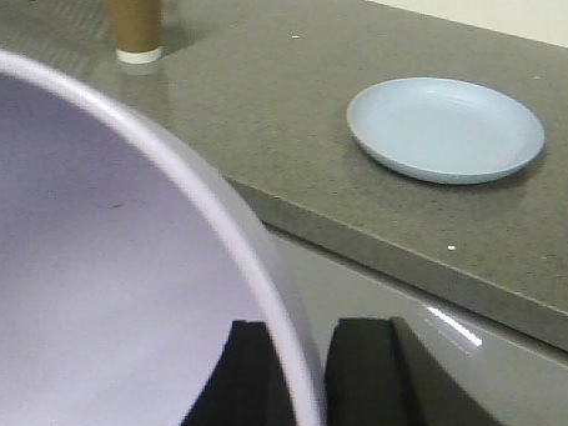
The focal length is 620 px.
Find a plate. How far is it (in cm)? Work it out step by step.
Pixel: (446, 131)
Edges: (351, 130), (543, 130)
Apparent size = 543 - 351 = 192 px
True size ≈ 22.5 cm
Depth = focal length * true size / apparent size = 620 * 22.5 / 192 = 72.7 cm
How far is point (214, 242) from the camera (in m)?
0.142
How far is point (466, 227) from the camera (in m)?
0.602
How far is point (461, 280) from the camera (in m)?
0.555
